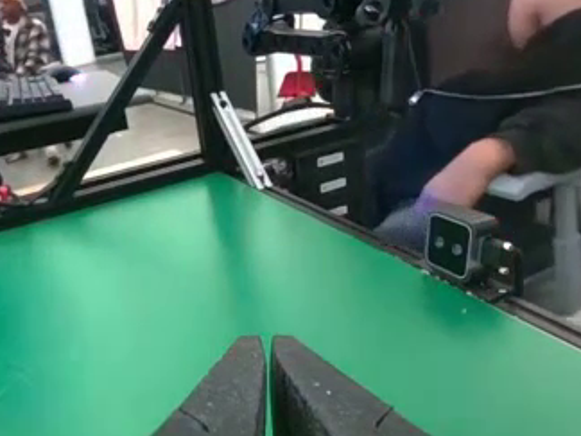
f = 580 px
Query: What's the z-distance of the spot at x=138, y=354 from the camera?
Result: 40.4 cm
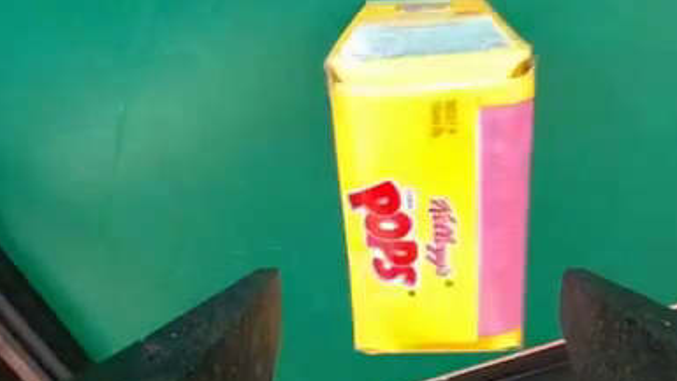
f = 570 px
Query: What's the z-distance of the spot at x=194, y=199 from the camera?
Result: 26.9 cm
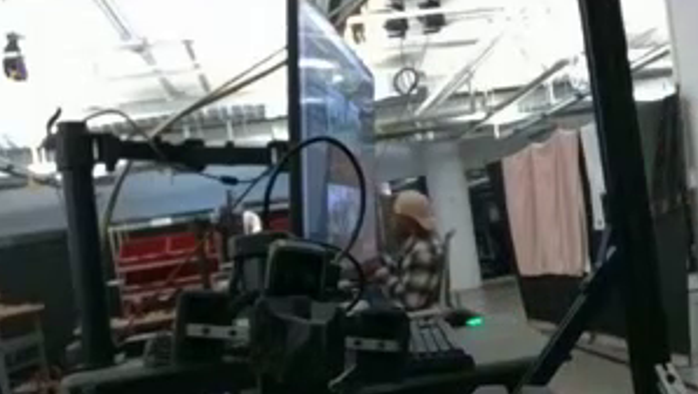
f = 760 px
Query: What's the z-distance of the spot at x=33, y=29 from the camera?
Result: 507.3 cm
